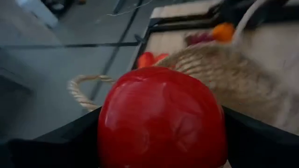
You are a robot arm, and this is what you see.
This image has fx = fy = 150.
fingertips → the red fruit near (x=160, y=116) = 4.1 centimeters
